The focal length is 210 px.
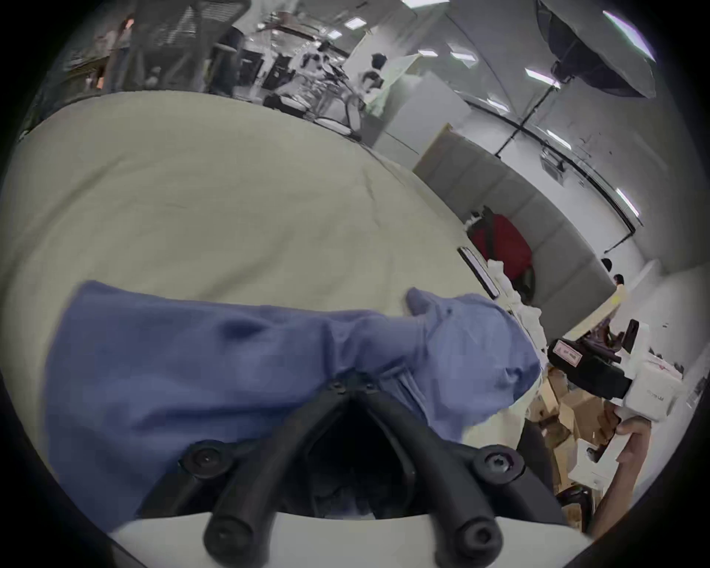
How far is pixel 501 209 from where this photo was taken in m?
0.697

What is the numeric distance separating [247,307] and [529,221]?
91.9 centimetres

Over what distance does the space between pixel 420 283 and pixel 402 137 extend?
325.2cm

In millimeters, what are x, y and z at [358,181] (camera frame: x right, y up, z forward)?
(6, 222, 417)

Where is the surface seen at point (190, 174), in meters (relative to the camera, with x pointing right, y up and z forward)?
(-0.182, 0.122, 0.165)

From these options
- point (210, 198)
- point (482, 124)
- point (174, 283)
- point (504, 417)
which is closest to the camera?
point (174, 283)

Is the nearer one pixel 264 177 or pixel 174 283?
pixel 174 283

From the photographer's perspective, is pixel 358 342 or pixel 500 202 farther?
pixel 500 202

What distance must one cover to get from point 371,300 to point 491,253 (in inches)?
25.67

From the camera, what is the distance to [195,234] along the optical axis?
13.0 cm

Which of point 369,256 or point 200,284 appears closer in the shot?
point 200,284

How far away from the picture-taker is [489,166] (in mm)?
723

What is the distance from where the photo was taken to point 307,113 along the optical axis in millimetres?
2756

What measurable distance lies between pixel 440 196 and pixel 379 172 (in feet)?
1.611

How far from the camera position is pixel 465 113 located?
7.501ft

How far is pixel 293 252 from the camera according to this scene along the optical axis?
0.176 meters

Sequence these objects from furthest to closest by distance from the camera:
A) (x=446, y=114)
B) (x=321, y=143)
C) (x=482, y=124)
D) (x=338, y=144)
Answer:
(x=482, y=124)
(x=446, y=114)
(x=338, y=144)
(x=321, y=143)

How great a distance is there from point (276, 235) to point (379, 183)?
404mm

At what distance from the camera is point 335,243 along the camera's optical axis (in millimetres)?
221

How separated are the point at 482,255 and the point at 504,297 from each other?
8.50 inches

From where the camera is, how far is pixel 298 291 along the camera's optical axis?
0.506 ft

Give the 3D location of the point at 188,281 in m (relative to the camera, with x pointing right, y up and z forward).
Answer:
(-0.107, 0.002, 0.107)

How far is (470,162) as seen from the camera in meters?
0.793
